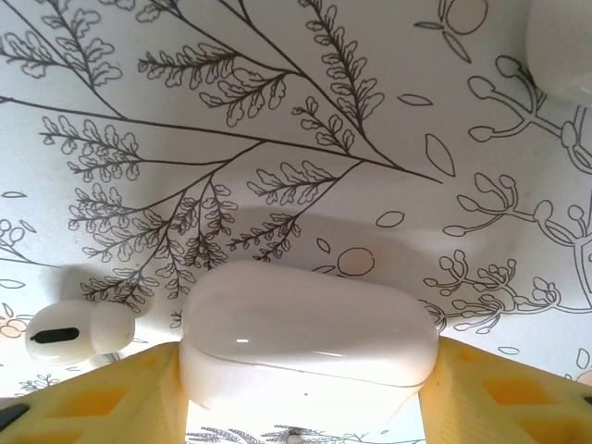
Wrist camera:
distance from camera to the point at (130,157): 7cm
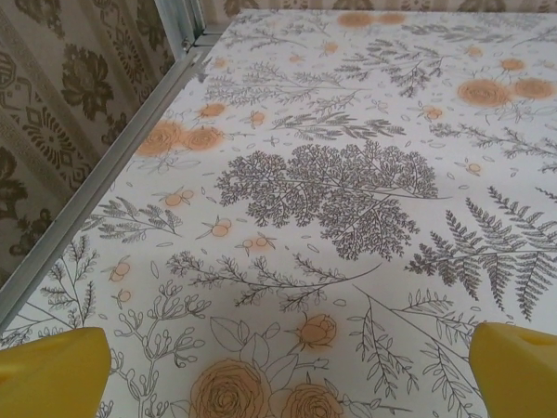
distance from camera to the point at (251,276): 22cm
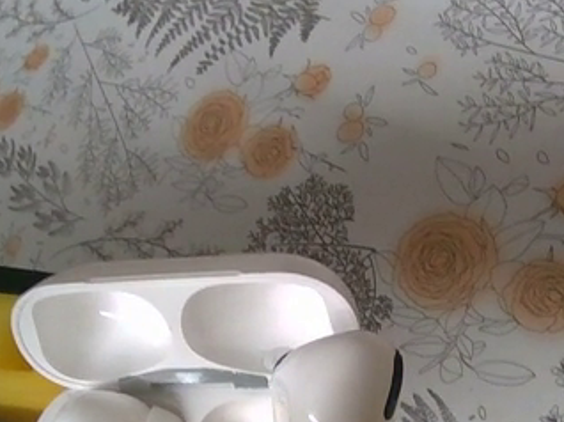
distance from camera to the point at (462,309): 25cm
